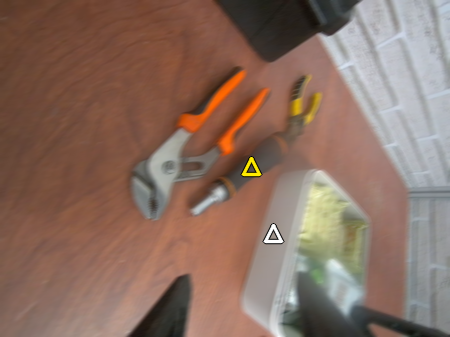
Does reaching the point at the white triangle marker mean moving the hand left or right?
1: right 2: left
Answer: 1
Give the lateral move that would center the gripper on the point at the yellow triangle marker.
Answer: Right: 0.6 centimetres.
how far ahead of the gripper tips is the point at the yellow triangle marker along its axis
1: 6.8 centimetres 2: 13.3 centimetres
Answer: 2
